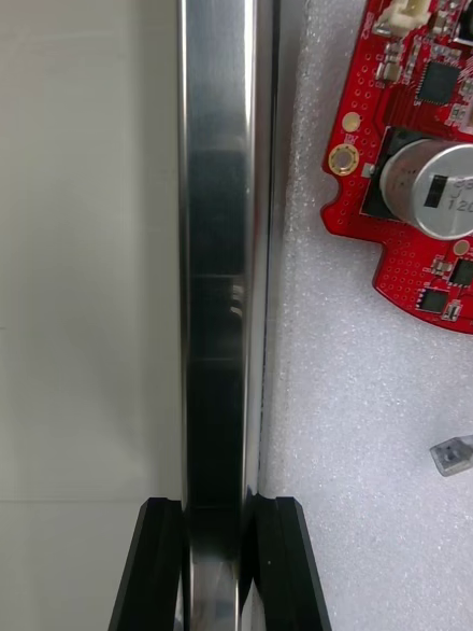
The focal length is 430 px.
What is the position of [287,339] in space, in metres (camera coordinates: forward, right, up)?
(0.105, 0.012, -0.006)

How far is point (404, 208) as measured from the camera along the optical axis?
0.256ft

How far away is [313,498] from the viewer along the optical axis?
119mm

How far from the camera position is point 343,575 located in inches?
5.05

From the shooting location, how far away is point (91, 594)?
0.129 metres

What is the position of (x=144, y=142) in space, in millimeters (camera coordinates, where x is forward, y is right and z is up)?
(92, -20, 38)

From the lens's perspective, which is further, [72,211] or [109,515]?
[109,515]

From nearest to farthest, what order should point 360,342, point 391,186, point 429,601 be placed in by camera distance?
point 391,186 → point 360,342 → point 429,601

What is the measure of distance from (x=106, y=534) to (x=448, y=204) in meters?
0.122

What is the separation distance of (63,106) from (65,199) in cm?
2.0

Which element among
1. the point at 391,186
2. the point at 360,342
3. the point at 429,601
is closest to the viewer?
the point at 391,186

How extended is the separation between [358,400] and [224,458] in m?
0.044

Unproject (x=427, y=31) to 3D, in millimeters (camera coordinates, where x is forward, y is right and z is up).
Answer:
(79, 36, 54)

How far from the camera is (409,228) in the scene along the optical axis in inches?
3.67

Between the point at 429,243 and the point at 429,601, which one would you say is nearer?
the point at 429,243

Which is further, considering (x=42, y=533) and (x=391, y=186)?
(x=42, y=533)

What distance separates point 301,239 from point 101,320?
0.170ft

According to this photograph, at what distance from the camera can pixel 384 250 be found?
0.315 feet

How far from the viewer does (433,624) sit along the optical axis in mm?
136

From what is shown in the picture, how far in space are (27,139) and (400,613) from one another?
168 mm

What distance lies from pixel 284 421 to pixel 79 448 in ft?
0.182

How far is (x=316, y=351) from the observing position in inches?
4.18

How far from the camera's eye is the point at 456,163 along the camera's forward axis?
2.83 inches
